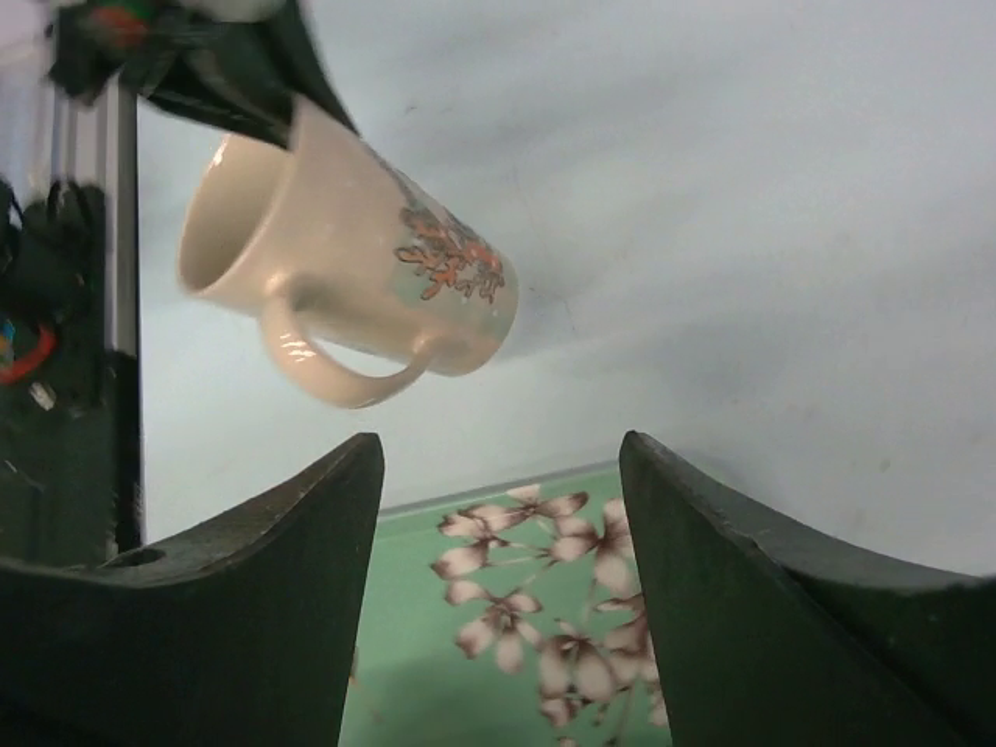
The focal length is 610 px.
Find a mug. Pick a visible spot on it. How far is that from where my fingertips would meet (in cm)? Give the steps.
Where the fingertips would meet: pixel (499, 446), depth: about 14.9 cm
Mug: pixel (313, 240), depth: about 22.5 cm
Forward = object depth - fingertip depth = 22.5 - 14.9 = 7.6 cm
Right of the fingertips: about -7.0 cm
Down from the fingertips: about -6.7 cm
Straight-line distance = sqrt(forward^2 + right^2 + down^2) = sqrt(7.6^2 + (-7.0)^2 + (-6.7)^2) = 12.3 cm
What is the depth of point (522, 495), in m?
0.35
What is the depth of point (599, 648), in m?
0.33
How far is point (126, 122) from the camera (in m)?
0.53
